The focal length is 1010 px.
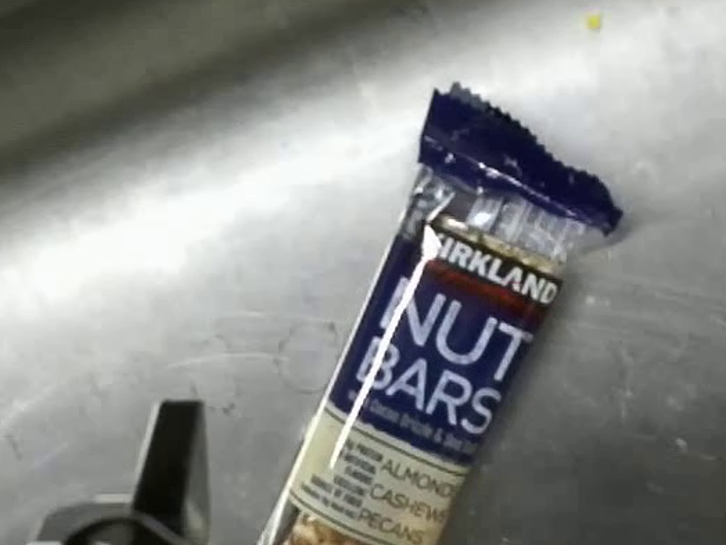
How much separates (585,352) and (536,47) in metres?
0.069

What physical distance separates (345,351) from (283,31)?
0.074 metres

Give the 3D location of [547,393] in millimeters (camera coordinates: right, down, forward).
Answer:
(42, 27, 232)

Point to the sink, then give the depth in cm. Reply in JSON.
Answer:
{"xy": [721, 260], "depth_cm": 22.7}

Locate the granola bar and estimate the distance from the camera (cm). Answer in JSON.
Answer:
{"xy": [437, 372], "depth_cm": 21.6}

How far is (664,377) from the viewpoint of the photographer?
0.752 feet

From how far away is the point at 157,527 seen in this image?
0.115 meters

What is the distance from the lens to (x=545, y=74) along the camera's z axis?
0.229m

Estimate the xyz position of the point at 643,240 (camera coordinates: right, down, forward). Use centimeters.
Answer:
(6.1, -0.7, 22.9)

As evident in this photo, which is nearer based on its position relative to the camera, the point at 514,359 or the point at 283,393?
the point at 514,359

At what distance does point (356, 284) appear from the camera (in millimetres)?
235

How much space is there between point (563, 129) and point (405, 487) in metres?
0.086

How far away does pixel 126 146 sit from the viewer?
0.238 meters

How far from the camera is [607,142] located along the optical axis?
22.9cm

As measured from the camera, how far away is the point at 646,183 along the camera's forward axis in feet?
0.748

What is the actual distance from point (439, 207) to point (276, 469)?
0.243ft

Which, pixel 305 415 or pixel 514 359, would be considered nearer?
pixel 514 359

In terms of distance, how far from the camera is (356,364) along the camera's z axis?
222 millimetres
